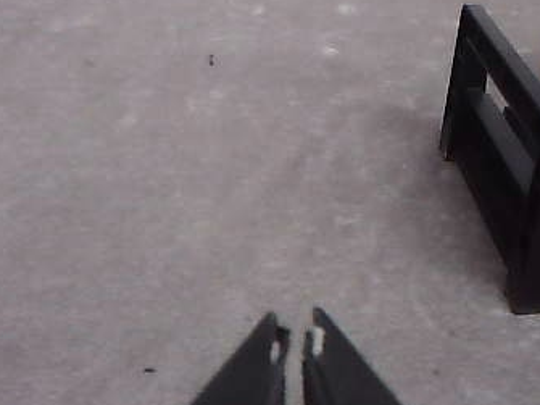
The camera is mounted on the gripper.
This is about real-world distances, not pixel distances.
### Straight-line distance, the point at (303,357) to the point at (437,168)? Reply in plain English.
Approximately 273 mm.

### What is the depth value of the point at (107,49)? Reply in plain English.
I'd estimate 480 mm.

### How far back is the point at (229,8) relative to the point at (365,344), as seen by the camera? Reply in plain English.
About 259 mm further away.

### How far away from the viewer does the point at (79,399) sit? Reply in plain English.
Maybe 258 mm.

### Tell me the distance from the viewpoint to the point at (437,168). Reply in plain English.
About 366 mm.

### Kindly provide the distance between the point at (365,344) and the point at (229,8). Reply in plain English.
About 331 mm.

